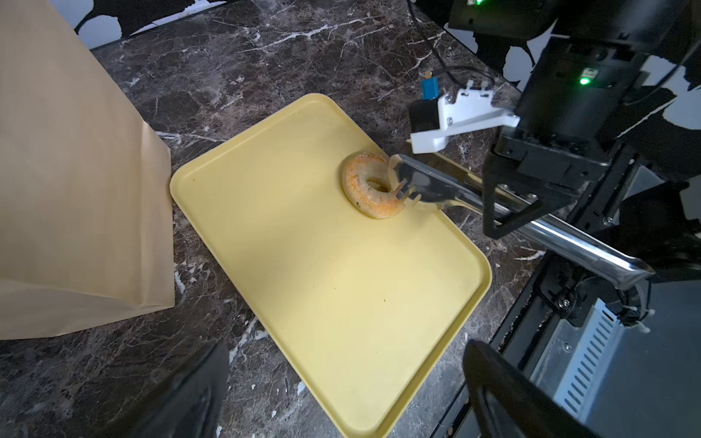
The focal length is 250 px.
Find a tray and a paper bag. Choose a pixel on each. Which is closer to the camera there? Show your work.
Tray: pixel (363, 292), depth ≈ 31.4 cm
Paper bag: pixel (86, 207), depth ≈ 18.7 cm
Comparison: 18.7 < 31.4
Closer to the camera: paper bag
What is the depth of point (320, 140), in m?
0.393
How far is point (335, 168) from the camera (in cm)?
37.7
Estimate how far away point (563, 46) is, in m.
0.165
